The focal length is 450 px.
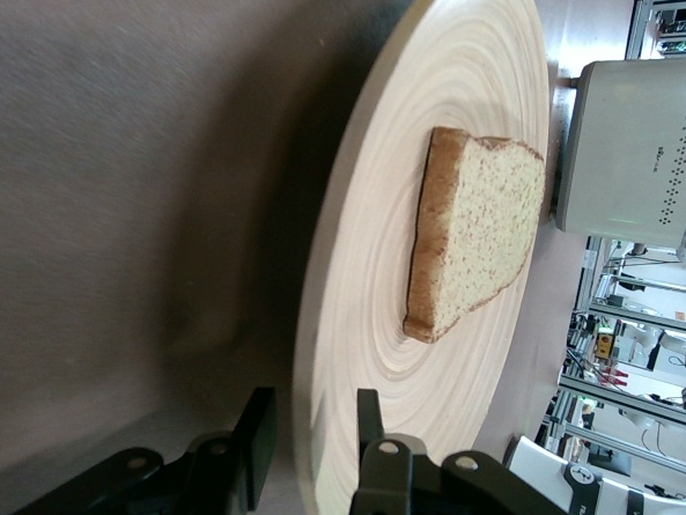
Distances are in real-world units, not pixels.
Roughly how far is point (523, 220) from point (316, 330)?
23.9cm

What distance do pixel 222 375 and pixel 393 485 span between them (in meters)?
0.086

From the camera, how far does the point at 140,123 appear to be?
0.393 ft

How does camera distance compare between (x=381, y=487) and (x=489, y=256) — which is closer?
(x=381, y=487)

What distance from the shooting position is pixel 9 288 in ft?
0.333

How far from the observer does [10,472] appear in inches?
4.28

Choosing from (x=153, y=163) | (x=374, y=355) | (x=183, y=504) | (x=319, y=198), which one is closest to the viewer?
(x=183, y=504)

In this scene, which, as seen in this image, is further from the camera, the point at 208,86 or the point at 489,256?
the point at 489,256

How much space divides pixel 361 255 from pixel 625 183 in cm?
57.3

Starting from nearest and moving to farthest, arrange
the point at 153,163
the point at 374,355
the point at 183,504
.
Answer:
the point at 183,504, the point at 153,163, the point at 374,355

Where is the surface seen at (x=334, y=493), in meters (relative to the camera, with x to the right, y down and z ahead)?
(-0.003, 0.092, 0.172)

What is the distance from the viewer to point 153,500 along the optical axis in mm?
105

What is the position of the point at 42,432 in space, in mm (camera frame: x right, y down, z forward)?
(-77, 45, 113)

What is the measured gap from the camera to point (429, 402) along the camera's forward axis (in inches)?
12.12

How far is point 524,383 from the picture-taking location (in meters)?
0.821

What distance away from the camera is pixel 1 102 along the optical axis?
9.4 cm

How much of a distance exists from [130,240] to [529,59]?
25.7 cm

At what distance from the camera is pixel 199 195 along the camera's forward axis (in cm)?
14.1

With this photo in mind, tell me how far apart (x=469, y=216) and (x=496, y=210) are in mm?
39

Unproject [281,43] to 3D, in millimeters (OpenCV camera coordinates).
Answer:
(-22, -75, 157)

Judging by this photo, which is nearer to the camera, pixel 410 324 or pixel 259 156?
pixel 259 156

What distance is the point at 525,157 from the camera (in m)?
0.288

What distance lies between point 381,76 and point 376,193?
64 mm
